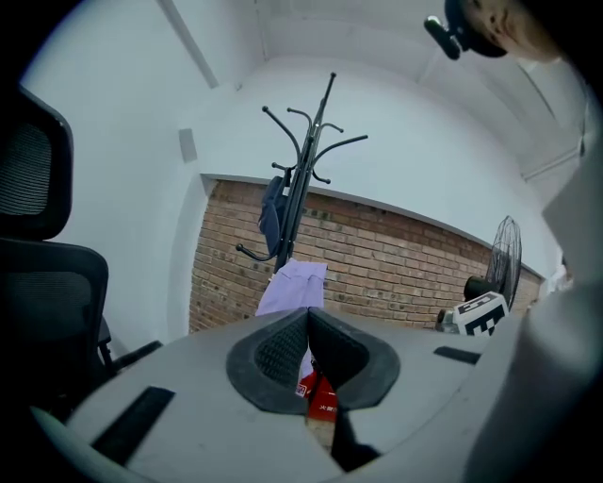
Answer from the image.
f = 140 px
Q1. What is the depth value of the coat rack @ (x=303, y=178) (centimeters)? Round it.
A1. 44cm

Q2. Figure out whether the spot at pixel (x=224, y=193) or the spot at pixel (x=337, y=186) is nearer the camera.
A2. the spot at pixel (x=337, y=186)

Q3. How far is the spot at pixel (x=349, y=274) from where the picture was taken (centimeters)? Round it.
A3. 81cm

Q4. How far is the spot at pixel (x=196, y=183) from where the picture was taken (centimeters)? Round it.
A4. 79cm

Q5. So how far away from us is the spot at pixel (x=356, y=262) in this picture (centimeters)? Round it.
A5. 82cm

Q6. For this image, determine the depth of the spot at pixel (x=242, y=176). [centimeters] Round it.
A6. 78cm

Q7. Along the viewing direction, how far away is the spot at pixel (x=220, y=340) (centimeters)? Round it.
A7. 6cm

